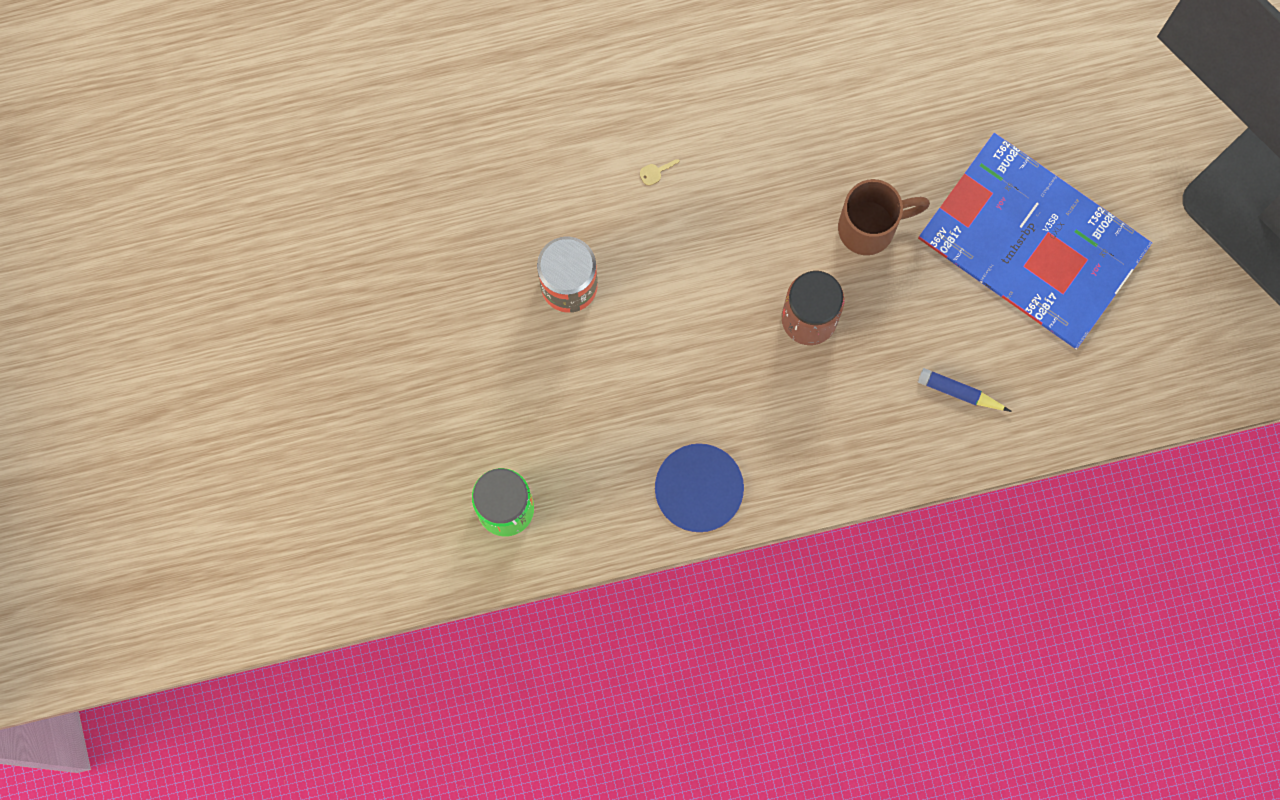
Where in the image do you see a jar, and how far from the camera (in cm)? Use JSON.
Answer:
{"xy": [503, 502], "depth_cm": 318.3}

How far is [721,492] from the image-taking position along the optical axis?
3.312m

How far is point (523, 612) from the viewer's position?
4.188 m

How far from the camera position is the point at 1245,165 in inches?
132.40

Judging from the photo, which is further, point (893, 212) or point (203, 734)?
point (203, 734)

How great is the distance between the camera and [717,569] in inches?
165.25

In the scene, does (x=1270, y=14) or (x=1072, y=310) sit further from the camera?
(x=1072, y=310)

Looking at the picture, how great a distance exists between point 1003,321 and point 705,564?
3.183 ft

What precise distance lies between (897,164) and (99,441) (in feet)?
3.206

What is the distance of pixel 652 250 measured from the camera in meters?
3.359

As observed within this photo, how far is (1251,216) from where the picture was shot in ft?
11.003

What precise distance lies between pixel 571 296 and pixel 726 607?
105.1cm

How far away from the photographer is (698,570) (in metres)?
4.197

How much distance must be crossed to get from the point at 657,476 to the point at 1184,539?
3.876 ft

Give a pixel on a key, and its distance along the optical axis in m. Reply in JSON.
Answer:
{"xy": [654, 172], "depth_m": 3.369}

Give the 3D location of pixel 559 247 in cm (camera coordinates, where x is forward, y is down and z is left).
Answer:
(323.5, -17.0, 9.0)

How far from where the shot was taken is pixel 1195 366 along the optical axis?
3.338 m

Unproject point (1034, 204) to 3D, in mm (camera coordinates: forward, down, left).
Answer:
(3356, -227, -457)

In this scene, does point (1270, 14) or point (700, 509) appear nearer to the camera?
point (1270, 14)
